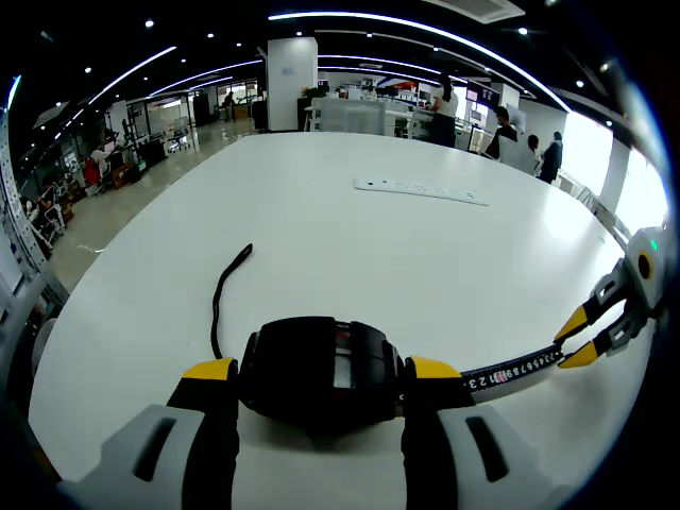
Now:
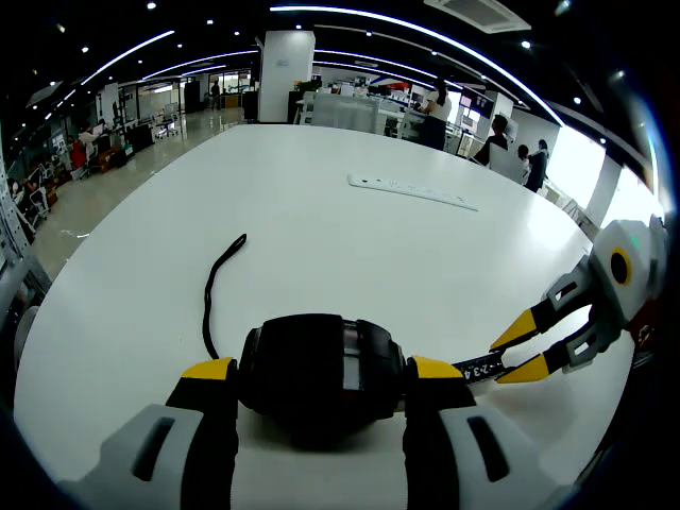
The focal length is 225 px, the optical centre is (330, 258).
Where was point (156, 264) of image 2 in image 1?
[167, 275]
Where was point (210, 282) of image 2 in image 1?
[218, 292]
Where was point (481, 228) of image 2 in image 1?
[494, 224]
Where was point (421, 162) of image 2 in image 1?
[430, 160]
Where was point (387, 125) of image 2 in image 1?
[397, 126]
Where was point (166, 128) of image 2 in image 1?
[178, 141]
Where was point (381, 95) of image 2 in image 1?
[389, 95]
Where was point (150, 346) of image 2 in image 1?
[160, 354]
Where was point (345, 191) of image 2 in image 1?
[352, 195]
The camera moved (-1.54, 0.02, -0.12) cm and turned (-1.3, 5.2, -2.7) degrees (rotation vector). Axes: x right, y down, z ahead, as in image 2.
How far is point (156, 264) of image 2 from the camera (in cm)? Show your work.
In image 1: (167, 275)
Lens distortion: too large to triangulate
Depth by eye ~ 19.5 cm
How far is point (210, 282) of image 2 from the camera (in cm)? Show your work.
In image 1: (218, 292)
Lens distortion: too large to triangulate
Depth by eye ~ 18.7 cm
